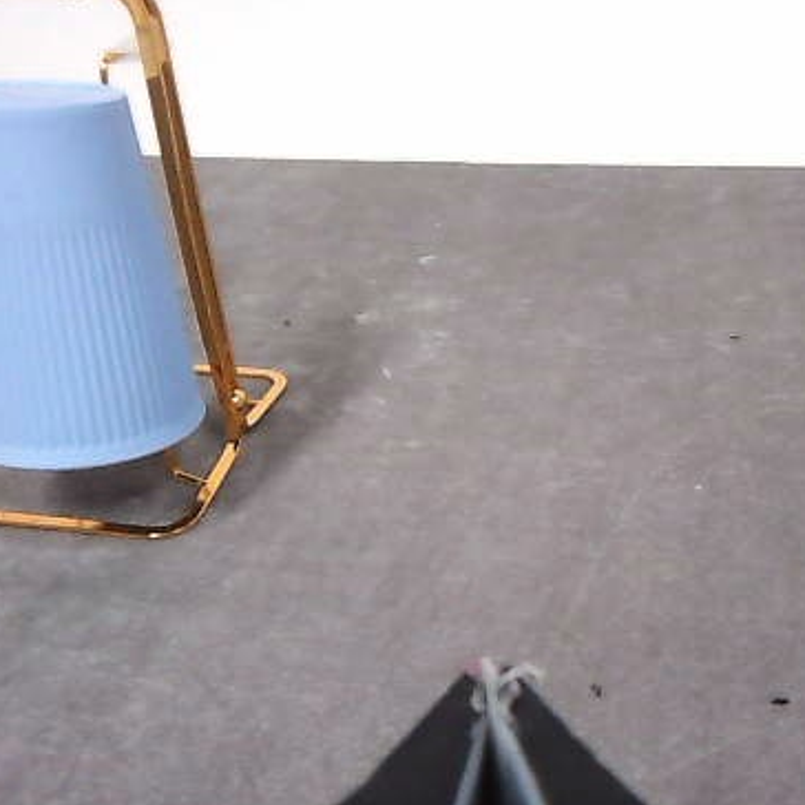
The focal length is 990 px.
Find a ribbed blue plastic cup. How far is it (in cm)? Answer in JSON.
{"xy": [56, 273], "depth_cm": 29.6}
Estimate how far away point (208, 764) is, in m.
0.27
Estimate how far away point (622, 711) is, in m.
0.28
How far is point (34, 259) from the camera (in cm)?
29.3
